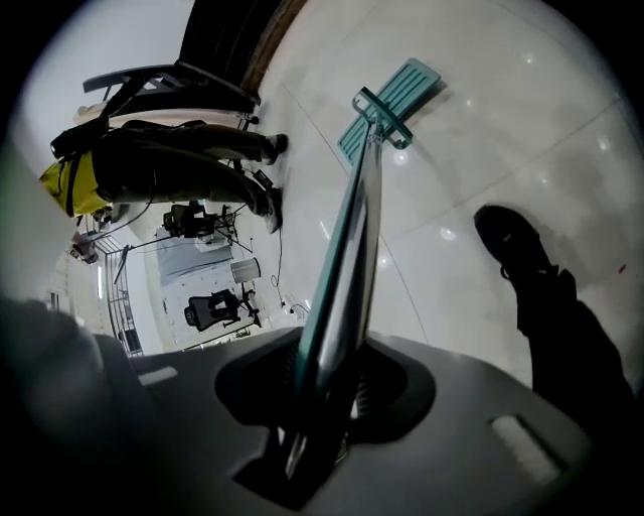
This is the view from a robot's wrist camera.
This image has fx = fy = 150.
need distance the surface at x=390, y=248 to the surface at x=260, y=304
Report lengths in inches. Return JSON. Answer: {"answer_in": 74.7}
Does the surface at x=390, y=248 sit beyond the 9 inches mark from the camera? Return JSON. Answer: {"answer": true}
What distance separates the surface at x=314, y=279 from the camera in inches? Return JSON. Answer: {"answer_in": 29.5}
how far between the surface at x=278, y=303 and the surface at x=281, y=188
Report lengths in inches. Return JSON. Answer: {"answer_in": 37.2}
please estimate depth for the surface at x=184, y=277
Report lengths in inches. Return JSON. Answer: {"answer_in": 96.0}
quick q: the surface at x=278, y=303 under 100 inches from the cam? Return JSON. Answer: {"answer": true}
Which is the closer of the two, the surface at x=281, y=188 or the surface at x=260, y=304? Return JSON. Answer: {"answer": "surface at x=281, y=188"}
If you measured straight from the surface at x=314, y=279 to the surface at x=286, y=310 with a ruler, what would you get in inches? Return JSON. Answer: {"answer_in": 21.2}
